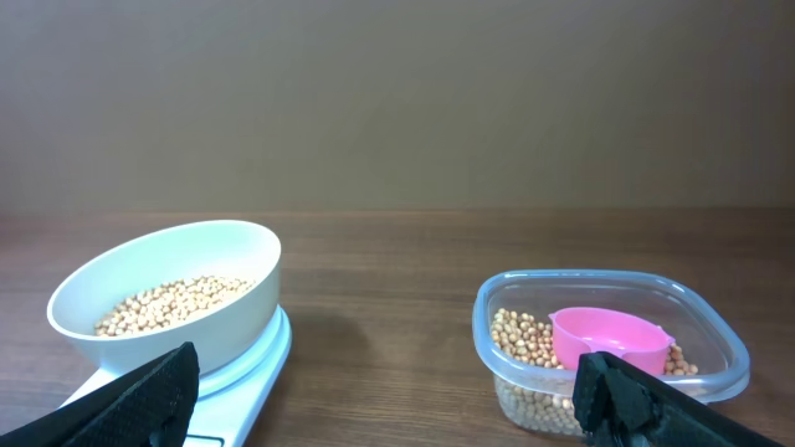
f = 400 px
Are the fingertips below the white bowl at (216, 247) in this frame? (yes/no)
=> Yes.
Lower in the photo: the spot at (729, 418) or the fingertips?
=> The spot at (729, 418).
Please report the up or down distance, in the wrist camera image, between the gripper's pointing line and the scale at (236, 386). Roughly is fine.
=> 7 inches down.
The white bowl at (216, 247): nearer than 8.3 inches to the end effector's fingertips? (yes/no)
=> No.
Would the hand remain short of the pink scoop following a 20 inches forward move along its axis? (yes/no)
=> No.
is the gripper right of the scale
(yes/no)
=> Yes.
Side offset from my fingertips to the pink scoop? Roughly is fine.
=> 6 inches to the right.
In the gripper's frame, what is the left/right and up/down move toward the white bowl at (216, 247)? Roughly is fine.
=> 7 inches to the left, 5 inches down.
